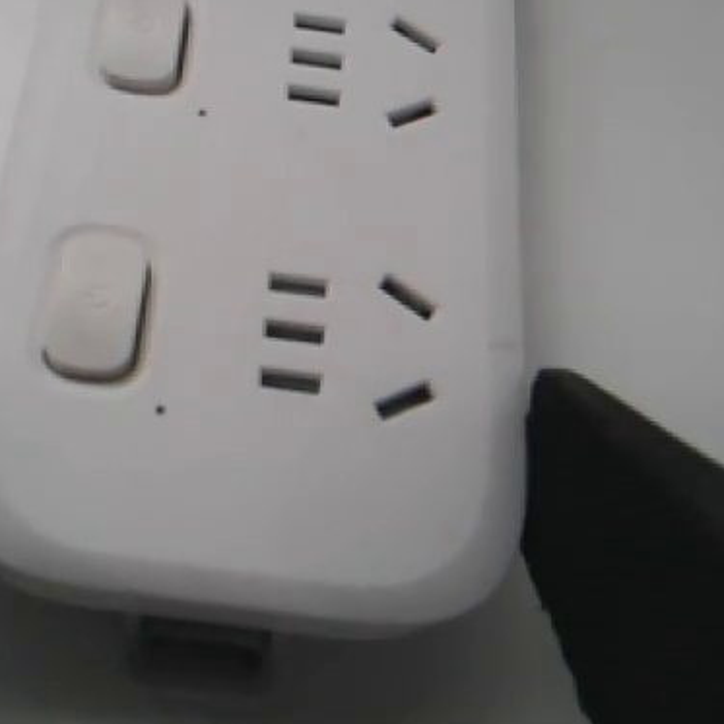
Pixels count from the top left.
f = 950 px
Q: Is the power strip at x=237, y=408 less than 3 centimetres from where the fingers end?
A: yes
